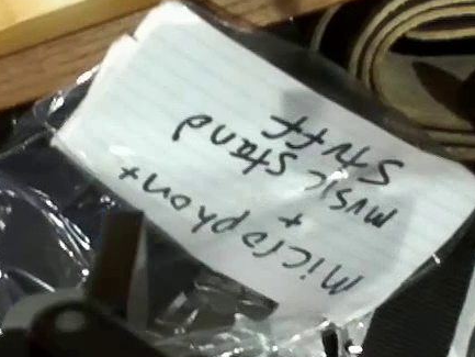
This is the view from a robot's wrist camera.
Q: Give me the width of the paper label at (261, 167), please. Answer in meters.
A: About 0.077 m across.
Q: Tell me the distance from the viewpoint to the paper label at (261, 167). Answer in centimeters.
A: 24.0 cm, roughly.
